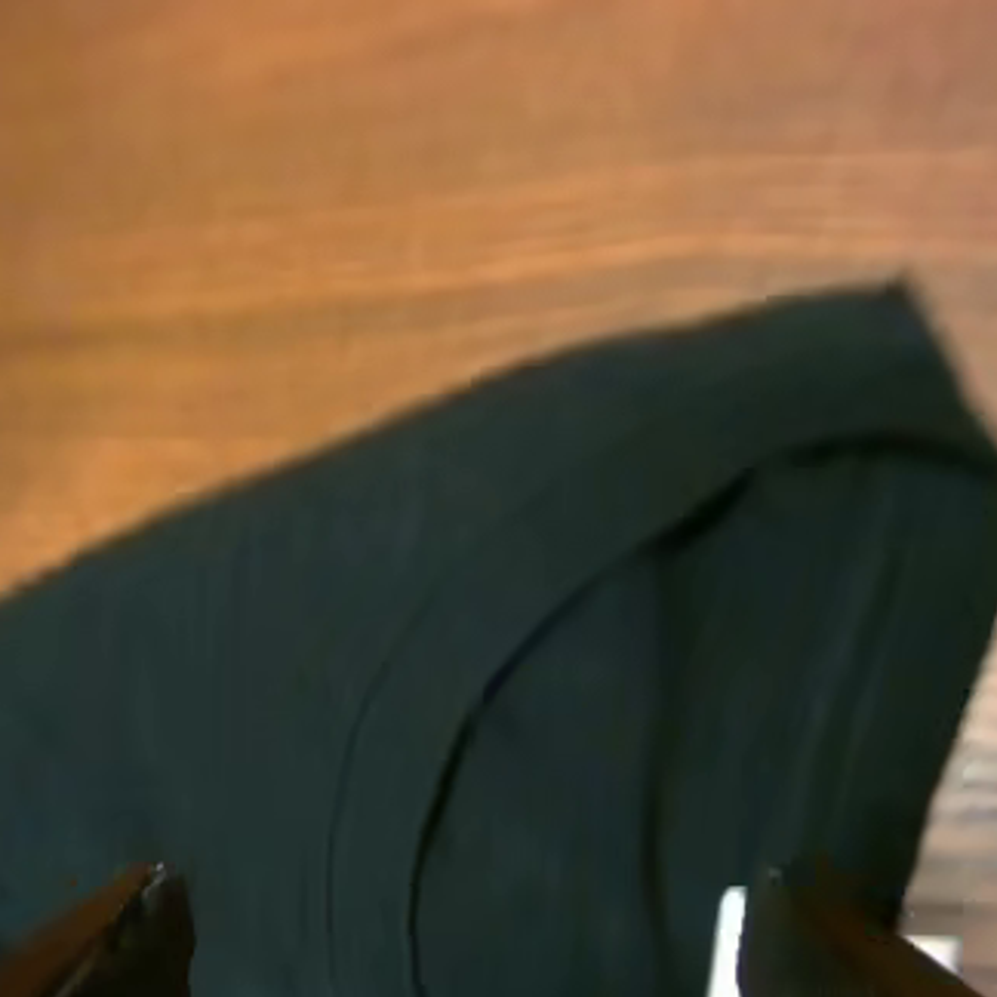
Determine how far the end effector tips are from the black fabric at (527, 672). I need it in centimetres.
9.0 centimetres
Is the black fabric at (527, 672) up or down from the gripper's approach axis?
down
